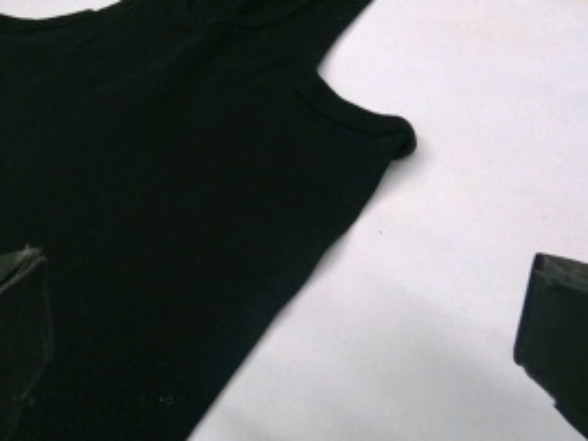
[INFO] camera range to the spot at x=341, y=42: 322 millimetres
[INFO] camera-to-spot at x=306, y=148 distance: 248 millimetres
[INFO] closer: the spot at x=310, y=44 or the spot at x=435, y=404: The spot at x=435, y=404
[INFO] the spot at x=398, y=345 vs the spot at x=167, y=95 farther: The spot at x=167, y=95
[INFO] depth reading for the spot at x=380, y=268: 196 millimetres
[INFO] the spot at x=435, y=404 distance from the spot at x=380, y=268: 56 millimetres
